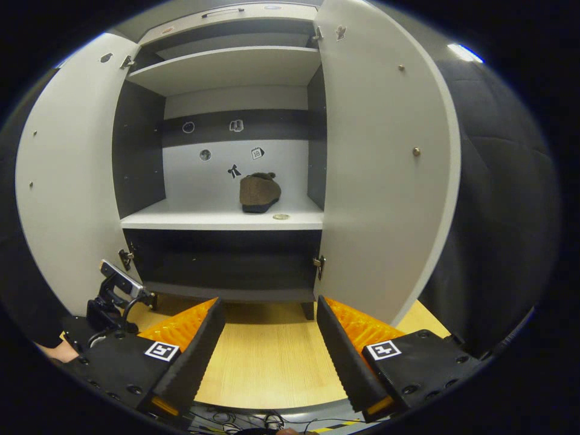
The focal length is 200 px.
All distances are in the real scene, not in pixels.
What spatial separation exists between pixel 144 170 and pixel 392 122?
596 millimetres

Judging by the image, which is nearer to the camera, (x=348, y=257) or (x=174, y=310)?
(x=348, y=257)

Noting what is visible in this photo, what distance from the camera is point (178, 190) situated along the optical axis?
0.583 m

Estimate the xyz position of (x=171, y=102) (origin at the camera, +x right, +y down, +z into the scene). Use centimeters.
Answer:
(-39.8, -46.8, 46.5)

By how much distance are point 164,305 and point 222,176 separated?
0.499 meters

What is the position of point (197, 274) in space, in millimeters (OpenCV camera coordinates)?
(-243, 174, 452)

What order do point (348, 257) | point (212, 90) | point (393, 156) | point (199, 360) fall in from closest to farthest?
point (199, 360)
point (393, 156)
point (348, 257)
point (212, 90)

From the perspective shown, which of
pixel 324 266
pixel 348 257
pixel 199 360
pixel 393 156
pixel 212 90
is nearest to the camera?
pixel 199 360

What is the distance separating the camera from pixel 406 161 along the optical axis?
0.457 feet

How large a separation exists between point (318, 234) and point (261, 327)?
12.31 inches

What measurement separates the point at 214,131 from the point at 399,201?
590 mm

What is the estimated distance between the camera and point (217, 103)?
50.0 cm

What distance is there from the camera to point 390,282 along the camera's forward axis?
162mm

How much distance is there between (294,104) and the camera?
0.535 meters

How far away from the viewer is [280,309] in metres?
0.496

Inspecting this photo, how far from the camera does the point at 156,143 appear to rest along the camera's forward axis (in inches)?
18.58

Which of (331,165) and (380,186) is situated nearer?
(380,186)

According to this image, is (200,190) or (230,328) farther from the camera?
(200,190)

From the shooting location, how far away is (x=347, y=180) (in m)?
0.267

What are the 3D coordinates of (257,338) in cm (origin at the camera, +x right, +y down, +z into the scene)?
(-7.2, 34.0, 38.8)

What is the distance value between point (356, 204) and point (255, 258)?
403 mm

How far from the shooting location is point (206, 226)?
35.0 cm

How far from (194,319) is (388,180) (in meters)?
0.209
